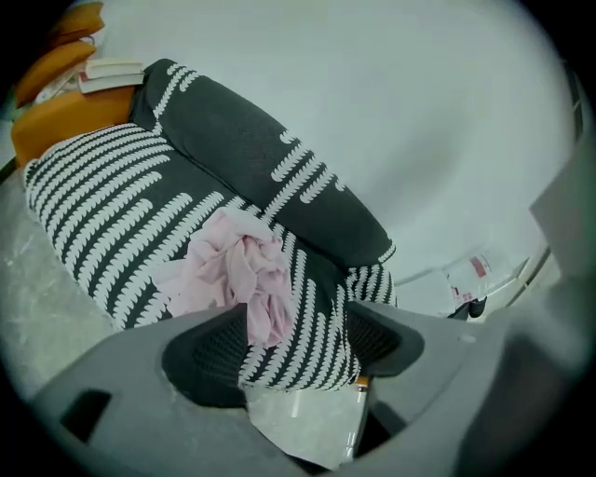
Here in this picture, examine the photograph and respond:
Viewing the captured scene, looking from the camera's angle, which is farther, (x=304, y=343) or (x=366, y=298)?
(x=366, y=298)

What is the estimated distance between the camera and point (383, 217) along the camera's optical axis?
61.4cm

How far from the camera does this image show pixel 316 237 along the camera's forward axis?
0.621 m

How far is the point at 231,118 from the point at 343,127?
1.284 ft

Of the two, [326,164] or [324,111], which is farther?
[326,164]

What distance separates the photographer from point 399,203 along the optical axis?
0.553 metres

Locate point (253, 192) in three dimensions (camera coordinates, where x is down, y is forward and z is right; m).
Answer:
(-0.171, 0.524, -0.174)

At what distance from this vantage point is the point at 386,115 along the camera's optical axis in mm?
350

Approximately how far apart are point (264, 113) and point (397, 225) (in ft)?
2.506

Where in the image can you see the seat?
[102,205]

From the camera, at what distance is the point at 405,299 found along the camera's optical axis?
839 mm

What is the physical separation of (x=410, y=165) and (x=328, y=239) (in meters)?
0.472

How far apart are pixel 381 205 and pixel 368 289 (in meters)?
0.411

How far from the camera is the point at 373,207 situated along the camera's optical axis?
0.590 metres

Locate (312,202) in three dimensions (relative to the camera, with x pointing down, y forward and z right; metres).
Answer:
(-0.131, 0.540, 0.055)

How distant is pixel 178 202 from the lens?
34.2cm

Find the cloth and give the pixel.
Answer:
(237, 265)

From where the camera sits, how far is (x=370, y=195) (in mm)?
558
